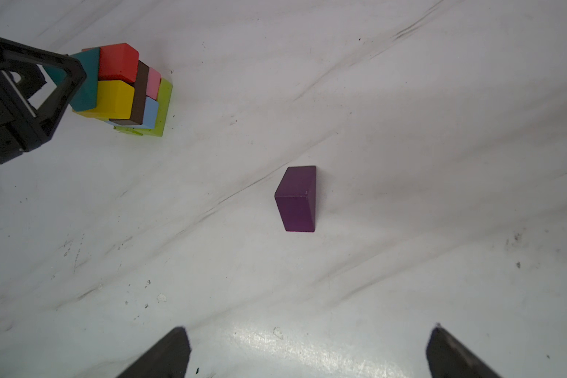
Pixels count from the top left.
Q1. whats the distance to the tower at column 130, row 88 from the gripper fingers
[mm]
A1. My estimate: 274 millimetres.

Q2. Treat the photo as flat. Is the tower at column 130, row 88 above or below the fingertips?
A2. In the photo, the tower at column 130, row 88 is above the fingertips.

